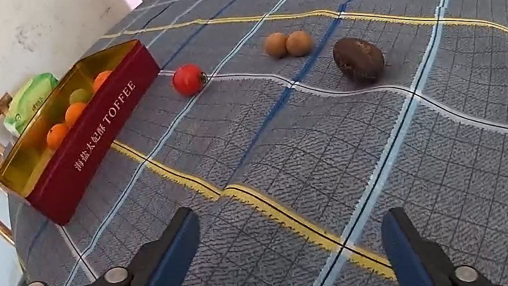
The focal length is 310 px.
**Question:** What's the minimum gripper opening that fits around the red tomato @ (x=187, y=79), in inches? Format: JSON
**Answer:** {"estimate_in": 1.3}

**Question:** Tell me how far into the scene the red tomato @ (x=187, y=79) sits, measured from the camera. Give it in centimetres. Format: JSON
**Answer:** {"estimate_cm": 28.7}

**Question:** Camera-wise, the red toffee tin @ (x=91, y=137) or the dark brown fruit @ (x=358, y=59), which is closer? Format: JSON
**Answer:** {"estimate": "dark brown fruit"}

